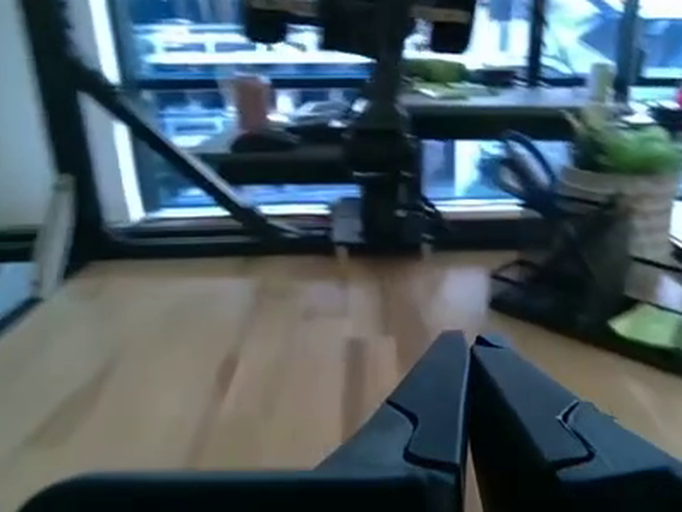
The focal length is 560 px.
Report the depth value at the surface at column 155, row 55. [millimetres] 3584 millimetres
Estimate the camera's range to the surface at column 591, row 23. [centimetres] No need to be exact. 330 centimetres
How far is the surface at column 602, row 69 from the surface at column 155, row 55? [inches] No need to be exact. 102 inches
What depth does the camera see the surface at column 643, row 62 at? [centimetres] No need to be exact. 334 centimetres
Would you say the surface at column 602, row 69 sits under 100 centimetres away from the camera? no
